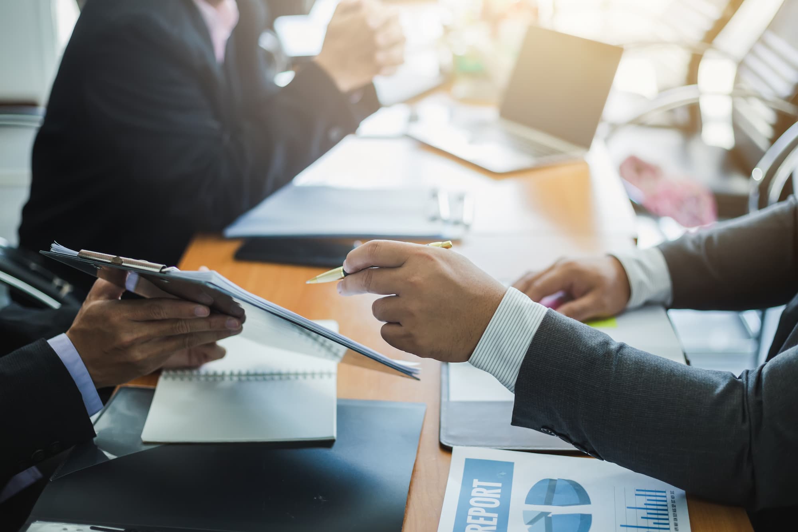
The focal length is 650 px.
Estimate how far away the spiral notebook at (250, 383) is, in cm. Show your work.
Endpoints: (152, 400), (337, 398)
True size ≈ 24.8 cm
Size in the image = √((337 − 152)² + (400 − 398)²) = 185 px
Distance = focal length × true size ÷ size in the image = 650 × 24.8 ÷ 185 = 87.1 cm
